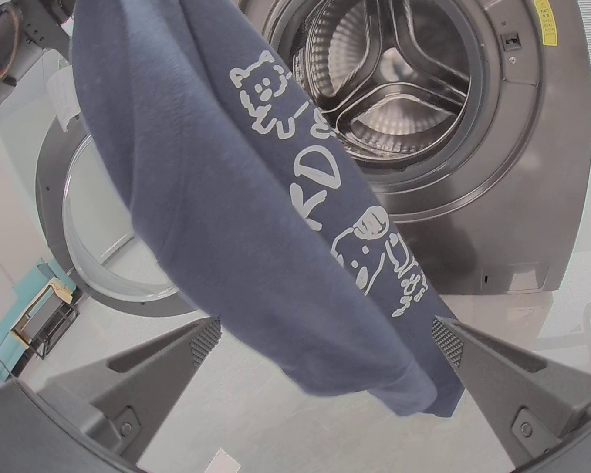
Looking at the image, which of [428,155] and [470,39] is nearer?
[470,39]

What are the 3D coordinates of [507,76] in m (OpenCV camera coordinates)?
(0.238, -0.174, 0.147)

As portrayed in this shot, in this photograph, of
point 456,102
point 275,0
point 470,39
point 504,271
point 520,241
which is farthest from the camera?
point 456,102

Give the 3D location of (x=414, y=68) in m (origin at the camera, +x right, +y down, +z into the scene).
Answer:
(0.270, -0.384, 0.387)

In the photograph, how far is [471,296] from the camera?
409 mm

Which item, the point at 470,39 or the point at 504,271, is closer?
the point at 470,39

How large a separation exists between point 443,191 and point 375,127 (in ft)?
1.15

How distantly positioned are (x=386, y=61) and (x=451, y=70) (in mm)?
158

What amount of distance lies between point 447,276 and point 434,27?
0.55 meters

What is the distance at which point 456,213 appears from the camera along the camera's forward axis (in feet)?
0.98

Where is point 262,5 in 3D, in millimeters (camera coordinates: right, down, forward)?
(-60, -334, 229)

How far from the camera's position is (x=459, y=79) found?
0.35m

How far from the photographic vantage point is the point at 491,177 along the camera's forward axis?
9.23 inches

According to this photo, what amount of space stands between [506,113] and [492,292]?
359 mm

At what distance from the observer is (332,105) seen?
0.58m

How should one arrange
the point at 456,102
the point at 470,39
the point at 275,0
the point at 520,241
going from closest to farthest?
the point at 470,39 → the point at 275,0 → the point at 520,241 → the point at 456,102

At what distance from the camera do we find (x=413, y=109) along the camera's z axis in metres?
0.46

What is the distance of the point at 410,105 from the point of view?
46.1cm

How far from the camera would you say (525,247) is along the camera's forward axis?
263mm

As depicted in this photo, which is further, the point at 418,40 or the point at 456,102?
the point at 456,102

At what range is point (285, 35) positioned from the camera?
0.834 ft

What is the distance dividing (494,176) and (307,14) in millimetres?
363

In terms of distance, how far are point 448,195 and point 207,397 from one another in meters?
0.74
